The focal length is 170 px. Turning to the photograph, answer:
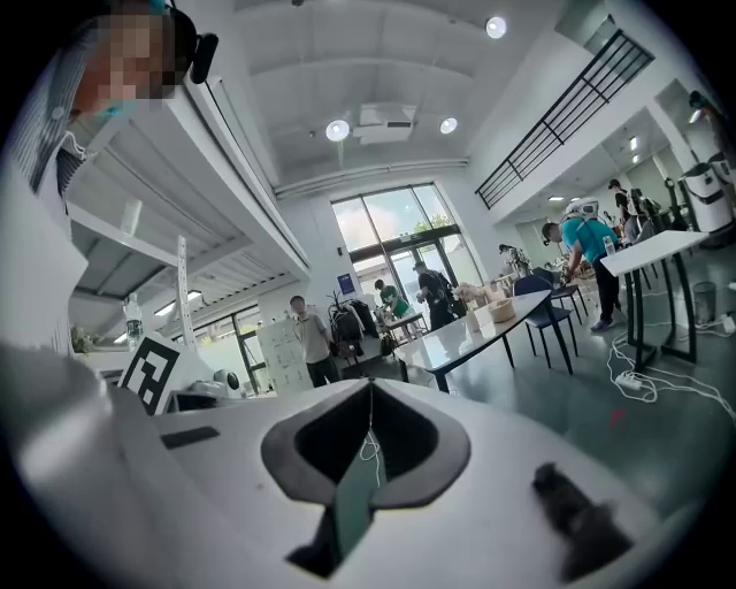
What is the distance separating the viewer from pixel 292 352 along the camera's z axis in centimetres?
329.7

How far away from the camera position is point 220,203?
116.5 cm

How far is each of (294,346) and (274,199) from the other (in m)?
3.776

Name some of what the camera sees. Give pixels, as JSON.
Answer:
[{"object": "thin thread", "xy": [369, 448]}]

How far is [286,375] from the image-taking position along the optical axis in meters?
3.238

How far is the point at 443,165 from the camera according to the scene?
4936mm

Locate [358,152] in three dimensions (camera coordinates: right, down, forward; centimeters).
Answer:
(-42.6, -449.3, 462.1)

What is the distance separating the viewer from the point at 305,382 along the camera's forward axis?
324.7 cm

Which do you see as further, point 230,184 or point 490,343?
point 230,184

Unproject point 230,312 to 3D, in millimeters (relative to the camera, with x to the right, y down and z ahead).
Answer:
(-3771, 488, 3902)

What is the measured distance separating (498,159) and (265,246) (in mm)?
6601

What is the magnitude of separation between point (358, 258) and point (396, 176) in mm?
3011

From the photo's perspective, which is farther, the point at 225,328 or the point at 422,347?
the point at 225,328

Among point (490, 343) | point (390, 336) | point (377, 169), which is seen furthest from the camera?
point (377, 169)

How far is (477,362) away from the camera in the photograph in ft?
6.850

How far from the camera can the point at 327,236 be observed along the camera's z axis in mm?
4365

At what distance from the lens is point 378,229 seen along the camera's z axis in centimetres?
486.5

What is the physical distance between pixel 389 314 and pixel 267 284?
9.804 feet
